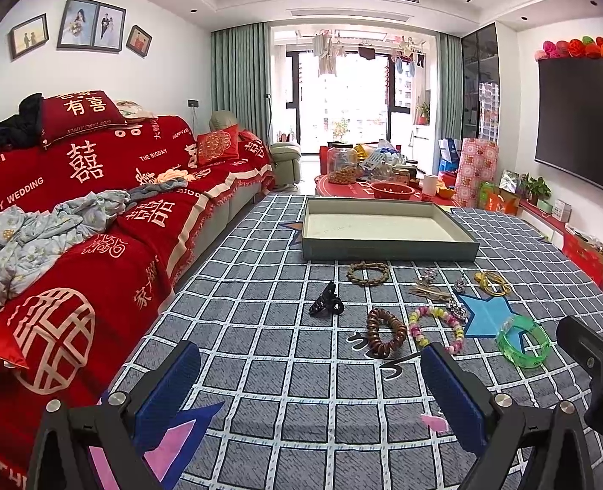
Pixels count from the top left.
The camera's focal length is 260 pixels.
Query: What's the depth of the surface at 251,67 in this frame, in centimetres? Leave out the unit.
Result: 291.4
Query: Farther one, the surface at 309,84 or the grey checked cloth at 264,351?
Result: surface at 309,84
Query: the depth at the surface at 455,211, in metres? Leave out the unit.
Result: 0.609
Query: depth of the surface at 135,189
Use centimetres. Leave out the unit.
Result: 120.2
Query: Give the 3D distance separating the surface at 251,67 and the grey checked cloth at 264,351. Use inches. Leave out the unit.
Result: 146.4
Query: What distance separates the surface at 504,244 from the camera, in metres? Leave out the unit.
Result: 0.435
